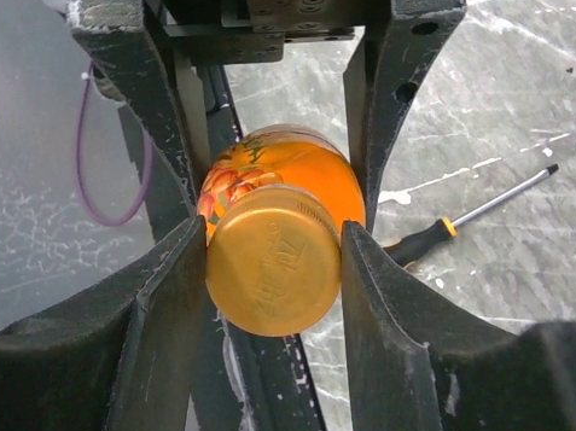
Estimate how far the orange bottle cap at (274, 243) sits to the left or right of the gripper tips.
Should be 1 mm right.
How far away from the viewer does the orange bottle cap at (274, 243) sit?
The orange bottle cap at (274, 243) sits about 138 mm away.
